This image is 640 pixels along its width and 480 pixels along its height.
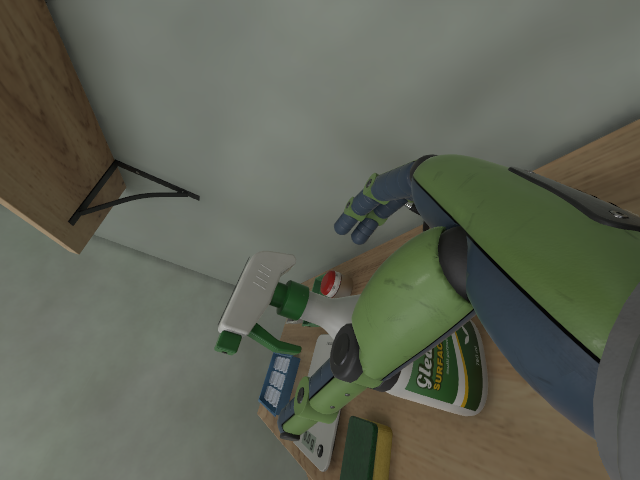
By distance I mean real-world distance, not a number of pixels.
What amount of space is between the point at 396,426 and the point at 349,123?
0.407 metres

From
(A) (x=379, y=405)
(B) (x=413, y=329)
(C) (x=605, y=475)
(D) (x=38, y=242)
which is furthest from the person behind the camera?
(D) (x=38, y=242)

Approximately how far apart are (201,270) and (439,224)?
1.450 meters

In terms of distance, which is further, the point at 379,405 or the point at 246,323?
the point at 379,405

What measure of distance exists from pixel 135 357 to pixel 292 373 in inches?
35.85

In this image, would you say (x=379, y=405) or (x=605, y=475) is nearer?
(x=605, y=475)

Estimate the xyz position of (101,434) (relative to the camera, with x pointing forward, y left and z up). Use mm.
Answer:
(1110, 878, -782)

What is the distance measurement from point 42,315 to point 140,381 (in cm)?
48.1

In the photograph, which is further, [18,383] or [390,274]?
[18,383]

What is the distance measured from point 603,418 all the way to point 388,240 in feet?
1.926

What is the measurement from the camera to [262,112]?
38.8 cm

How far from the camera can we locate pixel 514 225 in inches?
2.43

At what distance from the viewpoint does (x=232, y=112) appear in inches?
15.85

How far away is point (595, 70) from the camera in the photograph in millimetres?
247

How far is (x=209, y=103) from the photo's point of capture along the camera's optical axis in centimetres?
39.9

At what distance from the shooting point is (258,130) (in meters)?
0.421

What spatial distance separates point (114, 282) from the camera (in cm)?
128.0

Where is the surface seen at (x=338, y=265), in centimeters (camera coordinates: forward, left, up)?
(77.9, -5.2, -7.2)

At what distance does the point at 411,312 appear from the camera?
8.0 cm

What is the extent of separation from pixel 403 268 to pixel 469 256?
1.8 cm

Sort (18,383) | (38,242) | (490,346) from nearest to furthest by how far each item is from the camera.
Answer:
(490,346) → (18,383) → (38,242)

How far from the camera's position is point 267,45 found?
30.3cm

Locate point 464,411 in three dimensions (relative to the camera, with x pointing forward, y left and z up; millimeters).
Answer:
(271, -142, -168)
